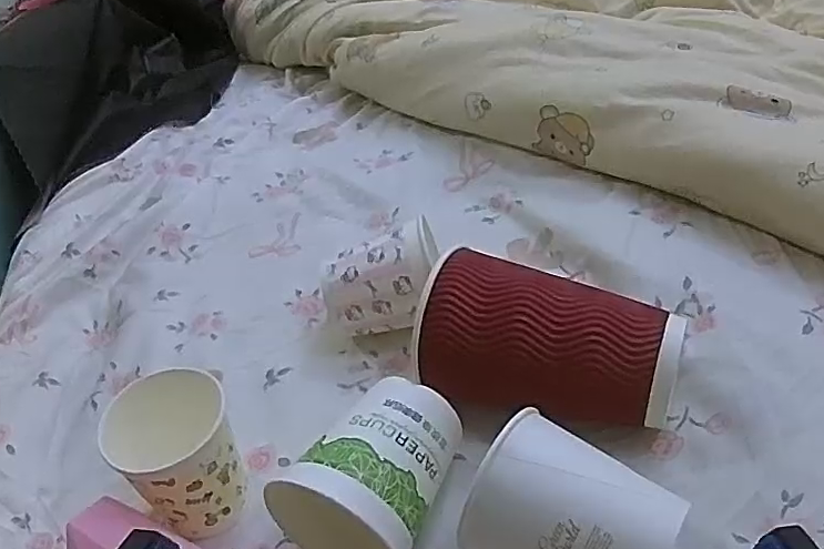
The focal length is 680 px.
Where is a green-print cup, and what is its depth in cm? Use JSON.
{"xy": [357, 500], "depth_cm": 26.4}
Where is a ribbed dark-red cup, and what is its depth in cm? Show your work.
Position in the image: (505, 335)
Opposite edges: (420, 314), (669, 389)
Size in the image = √((669 - 420)² + (389 - 314)²) = 260 px
Real size ≈ 12.5 cm
Depth = focal length × real size / size in the image = 680 × 12.5 / 260 = 32.7 cm
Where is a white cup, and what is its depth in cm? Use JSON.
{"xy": [560, 510], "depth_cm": 25.3}
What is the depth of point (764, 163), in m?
0.391
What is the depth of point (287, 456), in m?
0.366
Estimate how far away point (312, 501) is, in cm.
27.1
